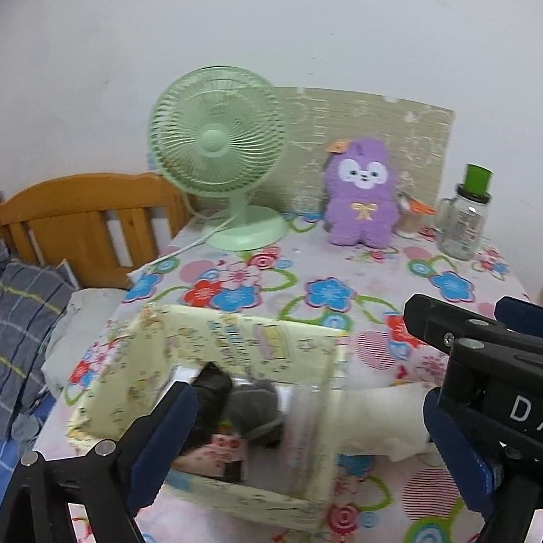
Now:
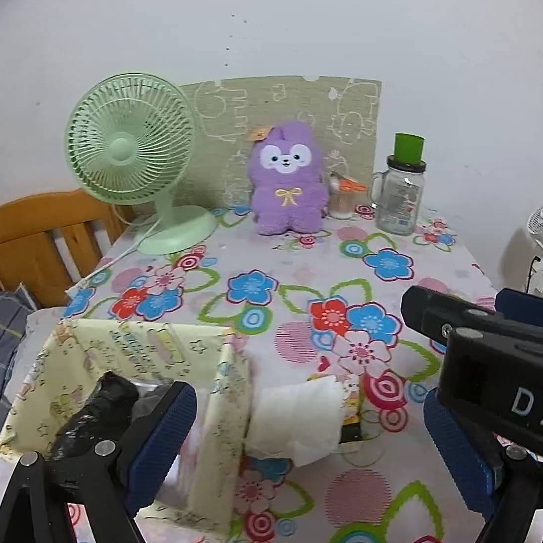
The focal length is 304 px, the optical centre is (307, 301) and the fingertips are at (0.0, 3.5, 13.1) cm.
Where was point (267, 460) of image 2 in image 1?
[352, 457]
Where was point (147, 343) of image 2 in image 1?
[250, 337]
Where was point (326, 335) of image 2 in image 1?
[402, 346]
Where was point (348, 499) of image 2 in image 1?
[422, 495]
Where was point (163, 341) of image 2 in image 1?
[268, 336]
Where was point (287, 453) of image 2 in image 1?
[381, 450]
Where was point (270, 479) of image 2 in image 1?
[355, 474]
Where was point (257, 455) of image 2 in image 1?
[346, 451]
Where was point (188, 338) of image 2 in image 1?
[297, 336]
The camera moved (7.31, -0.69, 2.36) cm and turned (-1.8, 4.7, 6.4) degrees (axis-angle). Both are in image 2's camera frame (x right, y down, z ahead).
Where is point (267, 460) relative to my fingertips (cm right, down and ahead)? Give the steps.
Match in image 1: (352, 457)
Lens distortion: too large to triangulate
Depth ≈ 24.7 cm
Right of the camera ≈ -3.7 cm
Down from the camera ≈ 14.4 cm
From the fingertips = (right, down, depth) - fingertips = (-3.7, 14.4, 24.7) - (0.0, 3.5, 13.1) = (-3.7, 10.9, 11.6) cm
Between the fingers? no
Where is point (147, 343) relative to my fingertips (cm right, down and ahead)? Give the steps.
Match in image 1: (250, 337)
Lens distortion: too large to triangulate
Depth ≈ 24.6 cm
Right of the camera ≈ -14.5 cm
Down from the camera ≈ 3.8 cm
From the fingertips = (right, down, depth) - fingertips = (-14.5, 3.8, 24.6) - (0.0, 3.5, 13.1) = (-14.5, 0.3, 11.5) cm
Between the fingers? no
